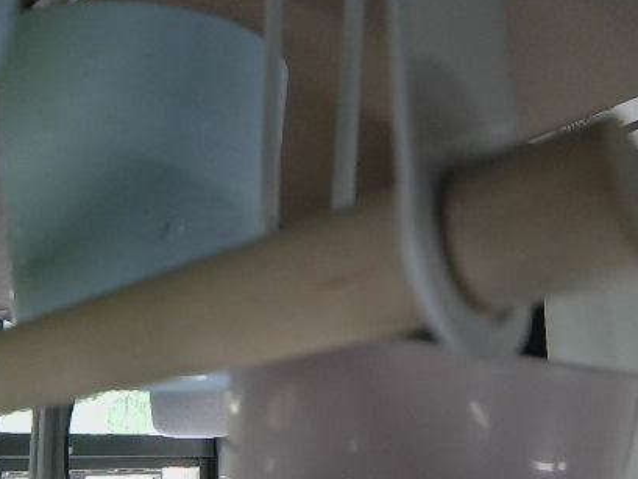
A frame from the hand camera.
the spot at pixel 376,251 camera distance: 2.4in
closer: the spot at pixel 94,111 or the spot at pixel 322,138: The spot at pixel 94,111
the spot at pixel 198,120 vs the spot at pixel 308,78 nearer camera: The spot at pixel 198,120
